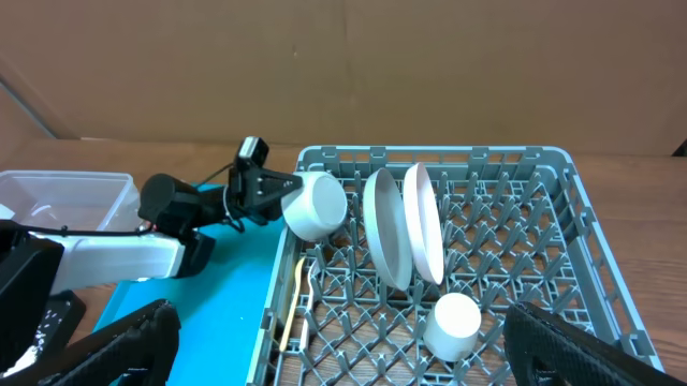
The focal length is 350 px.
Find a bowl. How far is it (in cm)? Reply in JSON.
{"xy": [313, 204], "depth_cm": 55.9}
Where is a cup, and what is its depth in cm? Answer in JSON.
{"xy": [451, 324], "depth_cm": 43.4}
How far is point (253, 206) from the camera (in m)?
0.499
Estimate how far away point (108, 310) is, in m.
0.603
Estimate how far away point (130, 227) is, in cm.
68.9
